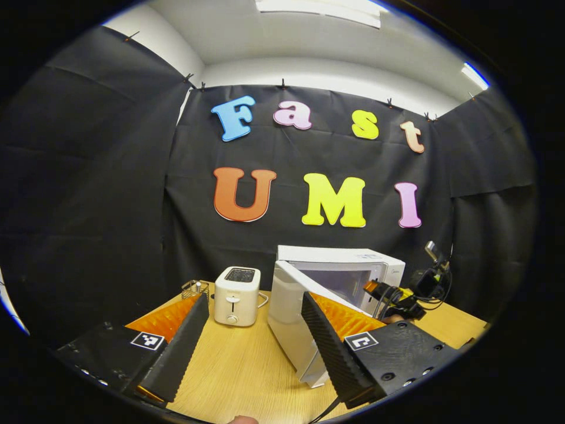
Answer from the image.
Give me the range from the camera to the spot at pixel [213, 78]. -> 35.4 inches, roughly.
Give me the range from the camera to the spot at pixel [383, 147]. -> 35.3 inches, roughly.
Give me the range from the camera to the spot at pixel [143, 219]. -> 25.9 inches, roughly.
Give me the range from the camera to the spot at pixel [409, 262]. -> 32.3 inches, roughly.
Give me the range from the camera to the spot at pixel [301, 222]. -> 34.1 inches, roughly.
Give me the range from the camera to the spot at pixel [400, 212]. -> 33.3 inches, roughly.
